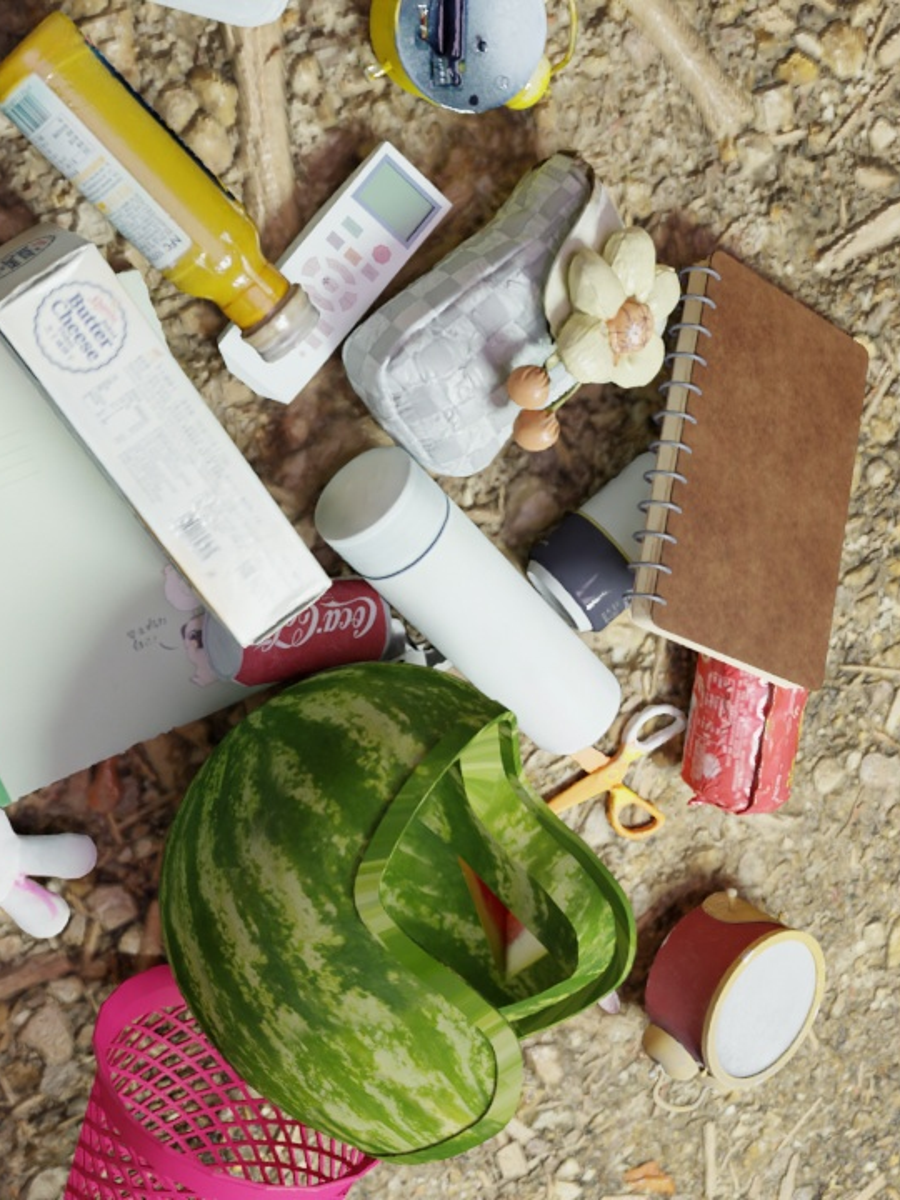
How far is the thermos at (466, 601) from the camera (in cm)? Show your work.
Edges: (338, 470), (603, 735)
True size across the view ≈ 21.6 cm
Size in pixels = √((603 − 338)² + (735 − 470)²) = 375 px
Focal length ≈ 1530 px
Depth = focal length × true size ÷ size in pixels = 1530 × 21.6 ÷ 375 = 88.1 cm
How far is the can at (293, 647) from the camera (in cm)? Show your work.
Edges: (206, 653), (390, 614)
True size across the view ≈ 10.5 cm
Size in pixels = √((390 − 206)² + (653 − 614)²) = 188 px
Depth = focal length × true size ÷ size in pixels = 1530 × 10.5 ÷ 188 = 85.5 cm
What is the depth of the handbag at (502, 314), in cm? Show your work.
Edges: (383, 430), (618, 216)
True size across the view ≈ 17.0 cm
Size in pixels = √((618 − 383)² + (430 − 216)²) = 318 px
Depth = focal length × true size ÷ size in pixels = 1530 × 17.0 ÷ 318 = 81.8 cm
